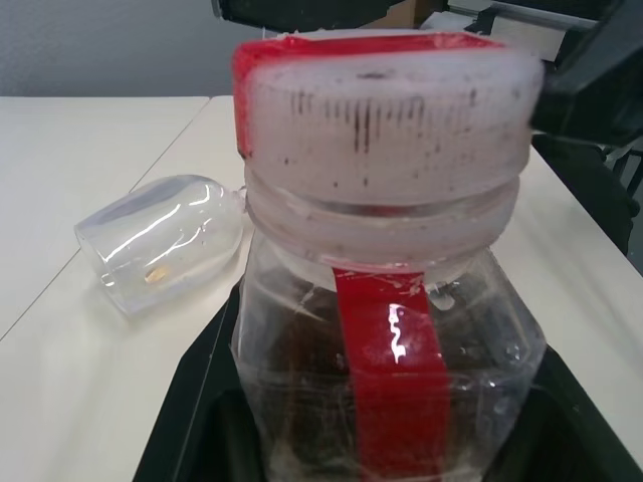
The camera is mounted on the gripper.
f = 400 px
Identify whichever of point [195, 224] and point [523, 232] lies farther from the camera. Point [523, 232] is farther.
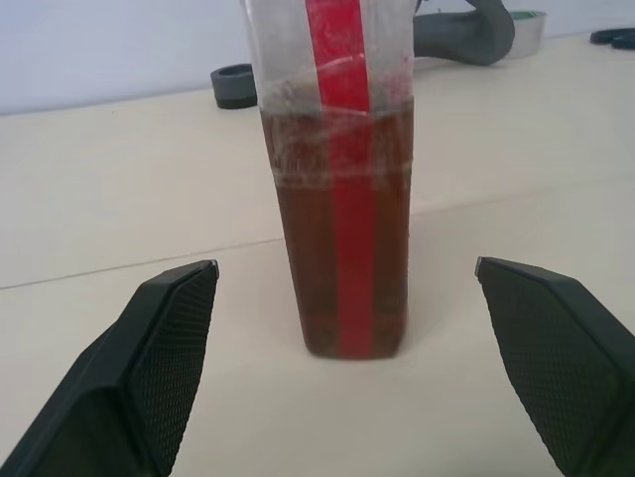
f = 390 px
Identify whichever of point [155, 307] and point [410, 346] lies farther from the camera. Point [410, 346] is farther.
